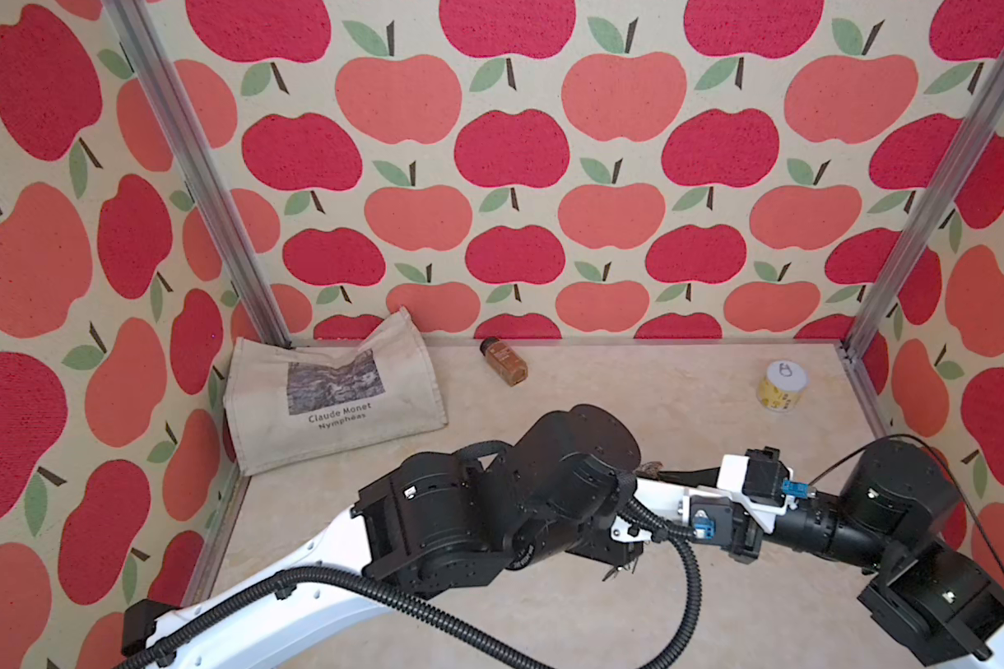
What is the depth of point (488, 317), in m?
1.236
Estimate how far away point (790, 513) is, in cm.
52.4
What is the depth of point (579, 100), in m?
0.928
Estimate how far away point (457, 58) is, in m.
0.883
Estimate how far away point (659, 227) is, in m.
1.093
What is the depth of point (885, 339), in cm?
118.3
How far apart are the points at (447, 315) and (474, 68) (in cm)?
47.3
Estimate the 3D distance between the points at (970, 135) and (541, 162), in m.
0.654
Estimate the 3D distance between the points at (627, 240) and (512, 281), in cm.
23.2
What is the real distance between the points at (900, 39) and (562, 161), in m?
0.508
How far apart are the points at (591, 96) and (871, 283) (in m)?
0.657
